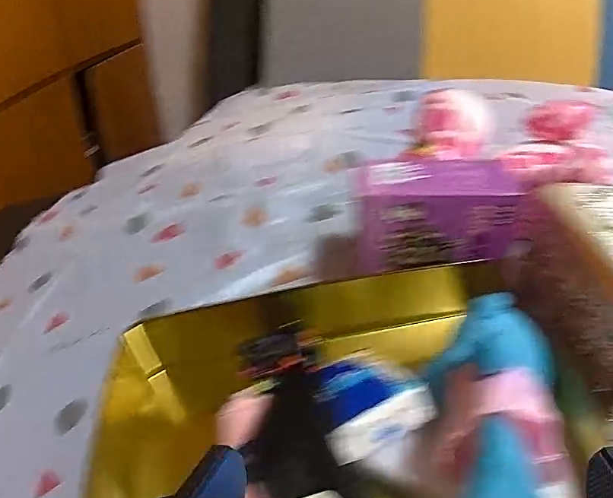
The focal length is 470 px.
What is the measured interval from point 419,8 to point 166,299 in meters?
0.829

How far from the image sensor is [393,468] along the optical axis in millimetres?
228

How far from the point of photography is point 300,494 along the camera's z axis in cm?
18.5

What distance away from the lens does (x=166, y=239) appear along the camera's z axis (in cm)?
51.2

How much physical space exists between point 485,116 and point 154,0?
1299mm

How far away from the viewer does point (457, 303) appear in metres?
0.339

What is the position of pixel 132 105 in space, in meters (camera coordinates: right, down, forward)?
(-0.550, -0.448, 1.334)

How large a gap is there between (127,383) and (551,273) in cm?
30.5

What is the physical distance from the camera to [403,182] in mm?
326

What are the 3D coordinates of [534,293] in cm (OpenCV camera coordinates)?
(16.7, 3.1, 31.5)

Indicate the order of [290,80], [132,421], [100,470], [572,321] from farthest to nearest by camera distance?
[290,80], [132,421], [572,321], [100,470]

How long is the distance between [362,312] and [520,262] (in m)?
0.131

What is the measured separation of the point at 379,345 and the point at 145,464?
18.9cm

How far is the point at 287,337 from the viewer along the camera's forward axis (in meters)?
0.271

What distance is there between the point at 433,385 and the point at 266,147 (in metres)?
0.485

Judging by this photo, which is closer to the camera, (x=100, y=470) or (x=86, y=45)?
(x=100, y=470)

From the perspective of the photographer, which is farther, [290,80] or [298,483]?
[290,80]

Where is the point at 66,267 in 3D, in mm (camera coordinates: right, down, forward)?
(-294, 11, 515)

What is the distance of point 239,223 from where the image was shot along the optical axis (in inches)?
19.69

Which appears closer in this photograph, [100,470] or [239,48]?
[100,470]

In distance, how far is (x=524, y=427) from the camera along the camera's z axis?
165mm

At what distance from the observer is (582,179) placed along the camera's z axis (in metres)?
0.319

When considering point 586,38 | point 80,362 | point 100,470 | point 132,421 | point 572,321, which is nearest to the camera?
point 100,470
